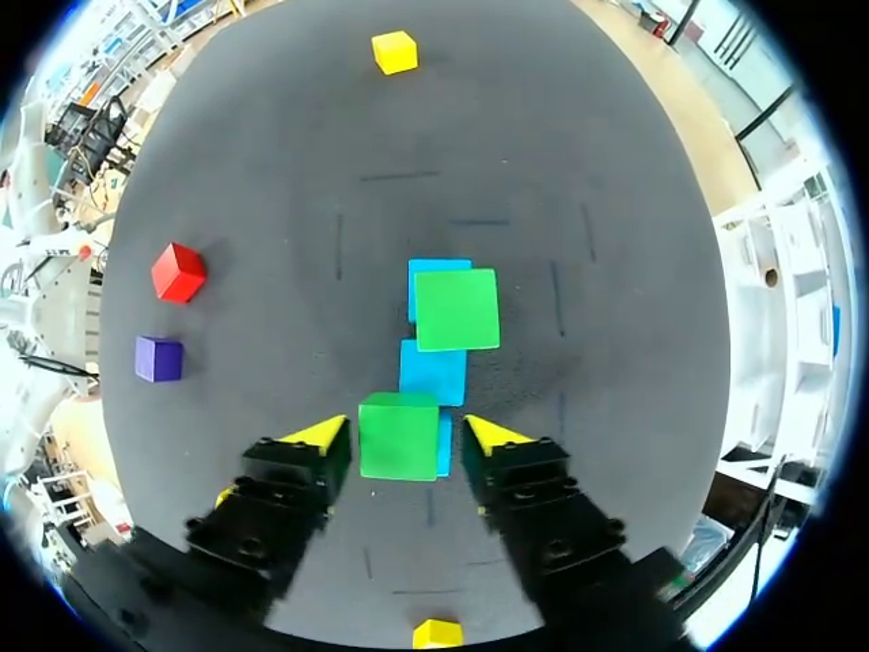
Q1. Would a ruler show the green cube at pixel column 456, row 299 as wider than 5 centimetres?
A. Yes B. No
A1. B. No

